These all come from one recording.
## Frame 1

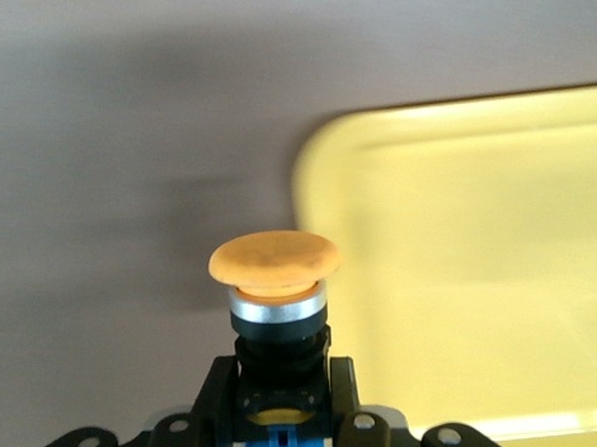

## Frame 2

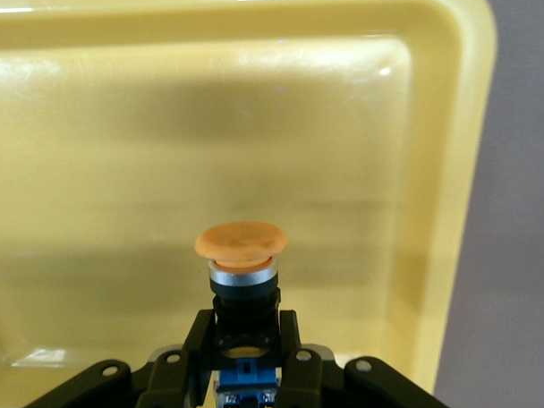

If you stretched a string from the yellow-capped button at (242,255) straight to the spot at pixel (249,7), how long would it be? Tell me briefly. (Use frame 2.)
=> Approximately 10.6 cm.
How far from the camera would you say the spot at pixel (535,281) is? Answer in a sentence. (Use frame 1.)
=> The camera is 29.0 cm from the spot at pixel (535,281).
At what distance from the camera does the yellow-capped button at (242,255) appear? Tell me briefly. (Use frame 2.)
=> Estimated at 13.7 cm.
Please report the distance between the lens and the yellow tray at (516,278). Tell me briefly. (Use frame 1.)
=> Approximately 28.9 cm.
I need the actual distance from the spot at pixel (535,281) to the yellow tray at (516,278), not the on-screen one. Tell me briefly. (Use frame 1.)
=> Roughly 1.2 cm in a straight line.
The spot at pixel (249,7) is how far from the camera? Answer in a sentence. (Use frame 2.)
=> The depth is 14.8 cm.
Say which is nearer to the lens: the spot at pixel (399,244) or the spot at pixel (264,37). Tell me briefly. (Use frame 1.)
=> The spot at pixel (264,37), it seems.
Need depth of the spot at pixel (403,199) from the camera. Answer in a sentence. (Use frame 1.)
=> It's roughly 27.2 cm from the lens.
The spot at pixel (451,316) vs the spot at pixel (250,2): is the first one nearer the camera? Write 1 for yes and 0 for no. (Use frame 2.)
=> 0
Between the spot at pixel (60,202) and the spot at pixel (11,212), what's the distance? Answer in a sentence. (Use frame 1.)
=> The distance is about 2.9 cm.
